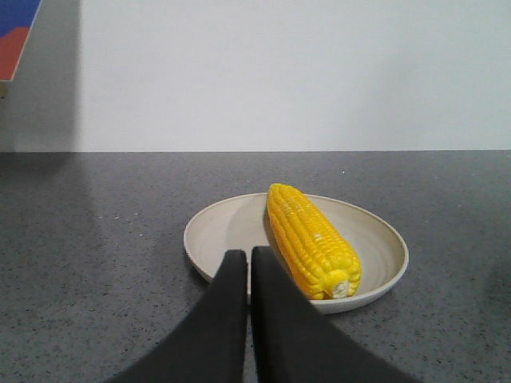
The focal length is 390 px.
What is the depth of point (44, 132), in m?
0.663
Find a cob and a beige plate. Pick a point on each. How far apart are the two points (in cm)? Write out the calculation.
Cob: pixel (323, 262), depth ≈ 28.0 cm
Beige plate: pixel (235, 223), depth ≈ 40.4 cm
Gap in the image plane ≈ 6.8 cm
Depth gap = 40.4 - 28.0 = 12.4 cm
Total distance = sqrt(gap in the image plane^2 + depth gap^2) = sqrt(6.8^2 + 12.4^2) = 14.1 cm
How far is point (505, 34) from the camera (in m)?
0.677
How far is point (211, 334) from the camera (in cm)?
7.2
